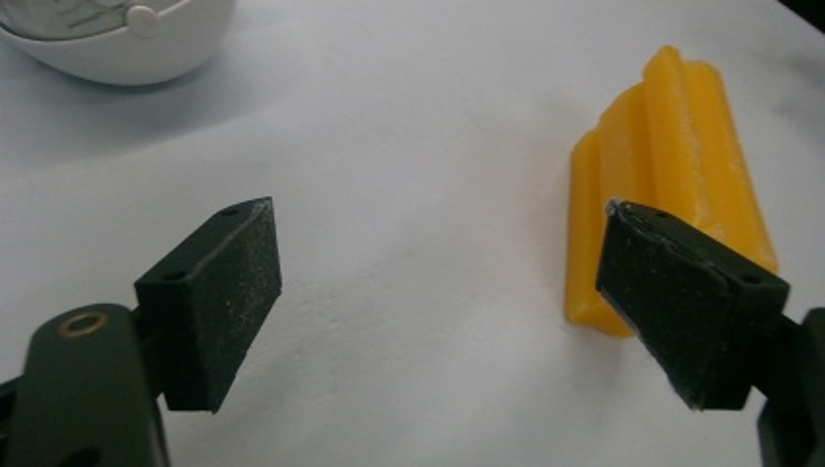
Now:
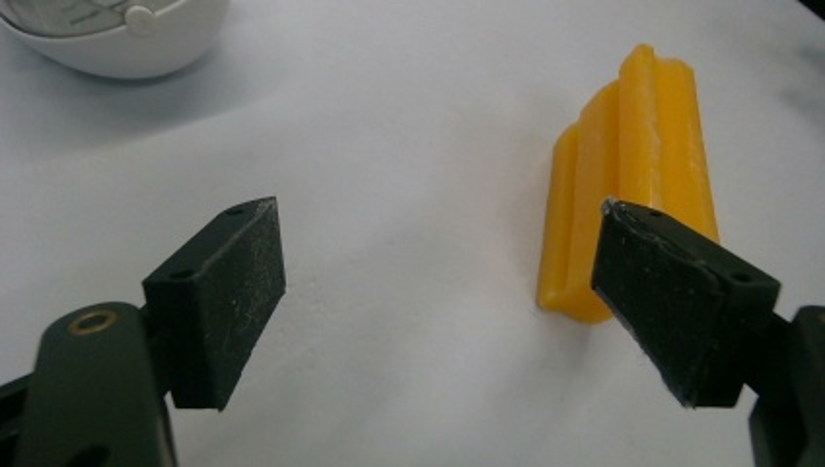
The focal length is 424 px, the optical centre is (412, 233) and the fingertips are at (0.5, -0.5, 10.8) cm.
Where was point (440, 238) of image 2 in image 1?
[460, 249]
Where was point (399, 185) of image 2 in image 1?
[414, 195]
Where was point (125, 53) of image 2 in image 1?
[126, 57]
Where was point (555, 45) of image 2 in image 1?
[567, 52]
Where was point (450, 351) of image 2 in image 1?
[476, 367]
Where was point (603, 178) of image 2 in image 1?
[635, 183]
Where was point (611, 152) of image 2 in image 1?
[642, 156]
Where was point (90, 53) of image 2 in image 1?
[89, 57]
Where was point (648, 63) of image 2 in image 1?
[676, 64]
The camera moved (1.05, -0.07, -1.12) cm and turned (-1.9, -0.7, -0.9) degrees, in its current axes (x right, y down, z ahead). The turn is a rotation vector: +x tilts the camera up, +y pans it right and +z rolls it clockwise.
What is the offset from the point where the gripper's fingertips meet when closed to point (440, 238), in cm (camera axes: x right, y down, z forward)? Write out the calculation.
Match in image 1: (460, 249)
Lens distortion: small
Without the rotation = (460, 249) rotated by (1.9, 0.7, 0.9) degrees = (465, 236)
Parallax in x = 465 - 440 = 25 px
Pixels from centre = 465 - 412 = 53 px
Depth = (focal length * move right - pixels from centre * move ahead) / parallax = (424 * 1.05 - 53 * (-1.12)) / 25 = (445.2 - (-59.36)) / 25 = 504.56 / 25 = 20.2 cm
Right of the camera = (x - centre x) * depth / focal length = (440 - 412) * 20.2 / 424 = 1.3 cm
Down from the camera = (y - centre y) * depth / focal length = (238 - 233) * 20.2 / 424 = 0.2 cm
Offset = (right, down, depth) - fingertips = (1.3, 0.2, 20.2) - (0.5, -0.5, 10.8) = (0.8, 0.7, 9.4) cm
Would closing now pinch that exact spot? no
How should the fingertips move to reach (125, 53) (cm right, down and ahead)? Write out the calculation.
Match in image 1: (126, 57)
Lens distortion: small
Without the rotation = (126, 57) rotated by (1.9, 0.7, 0.9) degrees = (132, 37)
Parallax in y = 37 - 53 = -16 px
Pixels from centre = 37 - 233 = -196 px
Depth = (focal length * move down - pixels from centre * move ahead) / parallax = (424 * (-0.07) - (-196) * (-1.12)) / (-16) = (-29.68 - 219.52) / (-16) = -249.2 / (-16) = 15.6 cm
Right of the camera ~ -10.7 cm
Down from the camera ~ -6.7 cm
Offset = (right, down, depth) - fingertips = (-10.7, -6.7, 15.6) - (0.5, -0.5, 10.8) = (-11.2, -6.2, 4.8) cm
Would closing now pinch that exact spot? no
